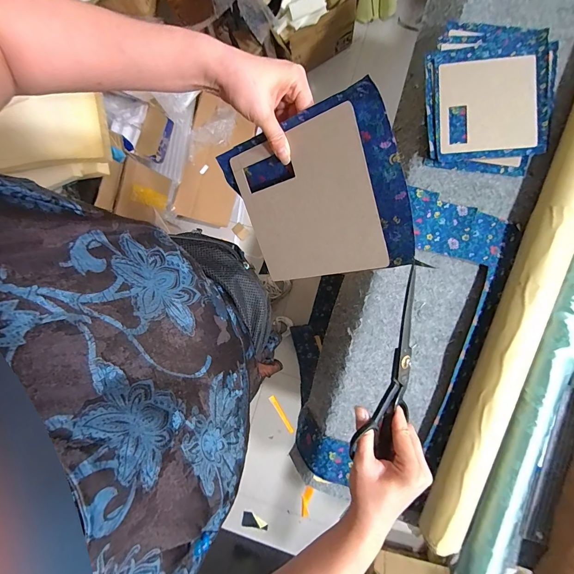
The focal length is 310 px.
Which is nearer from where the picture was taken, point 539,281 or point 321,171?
point 321,171

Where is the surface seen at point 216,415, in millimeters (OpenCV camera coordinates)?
(-61, 112, 274)

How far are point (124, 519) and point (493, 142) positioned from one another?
0.798m

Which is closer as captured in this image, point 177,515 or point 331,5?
point 177,515

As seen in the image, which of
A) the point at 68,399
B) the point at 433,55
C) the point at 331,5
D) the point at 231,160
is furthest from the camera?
the point at 331,5

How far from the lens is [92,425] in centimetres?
17.1

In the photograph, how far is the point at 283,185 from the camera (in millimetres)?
397

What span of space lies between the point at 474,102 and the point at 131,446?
0.799m

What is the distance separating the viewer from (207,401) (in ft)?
0.885

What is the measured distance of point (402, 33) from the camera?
1425 mm

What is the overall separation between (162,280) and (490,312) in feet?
2.144

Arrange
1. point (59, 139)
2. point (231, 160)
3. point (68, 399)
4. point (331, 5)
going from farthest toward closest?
point (331, 5) > point (59, 139) > point (231, 160) > point (68, 399)

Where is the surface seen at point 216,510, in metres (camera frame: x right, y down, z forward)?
(-0.055, 0.177, 0.248)

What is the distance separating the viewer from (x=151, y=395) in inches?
8.59

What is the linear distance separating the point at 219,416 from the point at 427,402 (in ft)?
1.798

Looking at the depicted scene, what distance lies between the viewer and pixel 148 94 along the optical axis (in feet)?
3.429

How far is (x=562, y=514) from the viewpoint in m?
0.610

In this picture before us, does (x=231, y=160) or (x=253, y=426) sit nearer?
(x=231, y=160)

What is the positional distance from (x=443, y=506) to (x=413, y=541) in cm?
116.0

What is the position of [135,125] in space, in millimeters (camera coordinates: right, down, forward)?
(-455, -482, 943)

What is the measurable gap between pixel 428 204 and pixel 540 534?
71.2 cm

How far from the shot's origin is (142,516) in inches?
7.71

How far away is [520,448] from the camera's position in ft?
1.969
